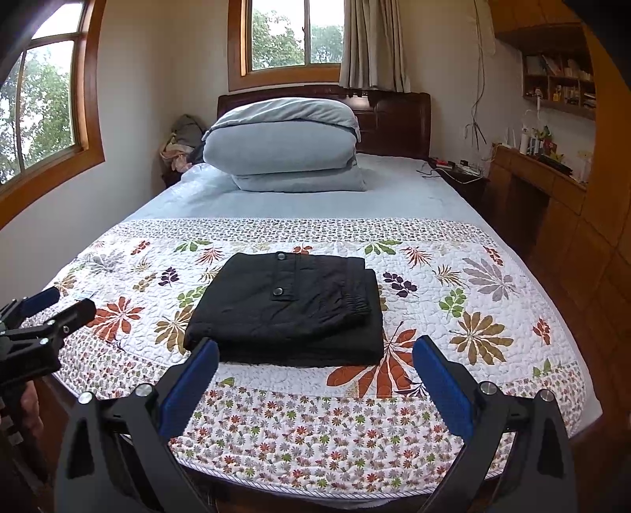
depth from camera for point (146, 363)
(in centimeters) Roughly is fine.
35
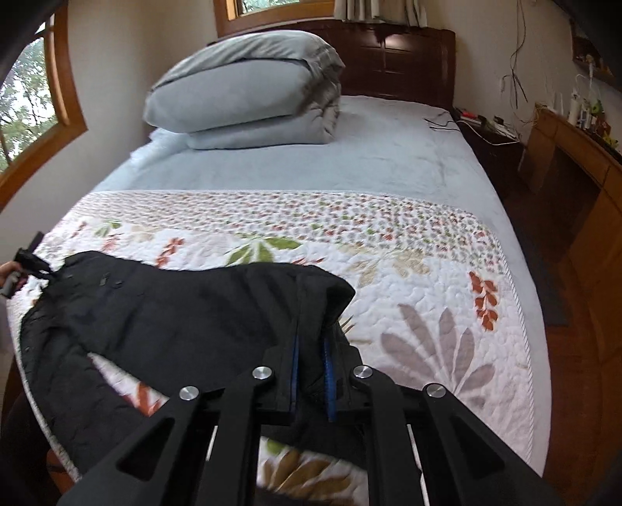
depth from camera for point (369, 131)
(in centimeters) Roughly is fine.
75
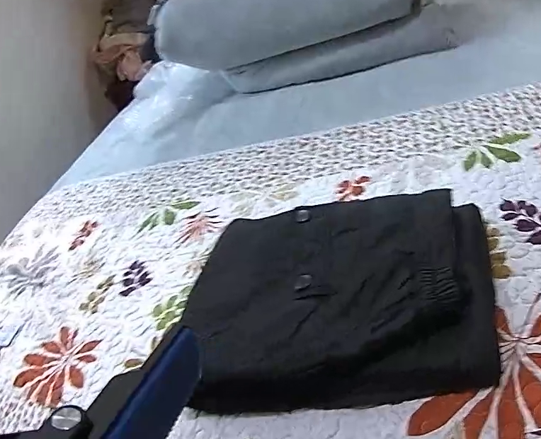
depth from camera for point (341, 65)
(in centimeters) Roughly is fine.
102
